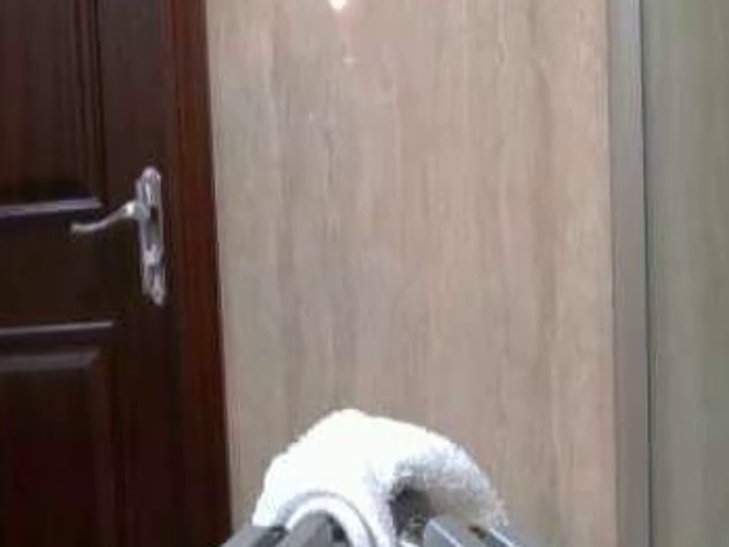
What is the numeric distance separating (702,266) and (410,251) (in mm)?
329

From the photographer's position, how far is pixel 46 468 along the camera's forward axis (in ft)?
3.26

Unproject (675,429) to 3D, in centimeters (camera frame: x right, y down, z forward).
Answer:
(34.8, 13.1, 77.7)

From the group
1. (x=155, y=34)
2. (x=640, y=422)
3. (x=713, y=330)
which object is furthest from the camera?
(x=155, y=34)

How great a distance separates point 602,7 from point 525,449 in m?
0.42

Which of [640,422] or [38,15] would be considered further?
[38,15]

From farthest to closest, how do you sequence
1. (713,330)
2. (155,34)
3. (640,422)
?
(155,34) → (640,422) → (713,330)

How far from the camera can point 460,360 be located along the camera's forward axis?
87.1cm

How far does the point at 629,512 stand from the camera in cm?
83.2

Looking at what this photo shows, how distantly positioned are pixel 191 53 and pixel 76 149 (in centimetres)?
24.5

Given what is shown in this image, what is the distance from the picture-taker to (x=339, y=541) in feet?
0.56

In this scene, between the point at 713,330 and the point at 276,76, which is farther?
the point at 276,76

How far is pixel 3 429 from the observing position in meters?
0.99

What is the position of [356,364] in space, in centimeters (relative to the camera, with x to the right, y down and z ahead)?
(-1.2, 8.7, 87.6)

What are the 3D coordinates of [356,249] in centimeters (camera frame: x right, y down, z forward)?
(-1.2, -2.3, 87.1)

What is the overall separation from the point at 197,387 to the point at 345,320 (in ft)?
0.66

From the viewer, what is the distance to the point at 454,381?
2.861ft

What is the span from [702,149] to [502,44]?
0.818 feet

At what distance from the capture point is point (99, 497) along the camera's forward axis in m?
0.99

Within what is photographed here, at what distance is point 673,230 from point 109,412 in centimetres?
77.7

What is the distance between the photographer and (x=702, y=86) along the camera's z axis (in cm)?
75.4

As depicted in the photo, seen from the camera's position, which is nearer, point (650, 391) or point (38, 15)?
point (650, 391)

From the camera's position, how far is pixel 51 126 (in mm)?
975
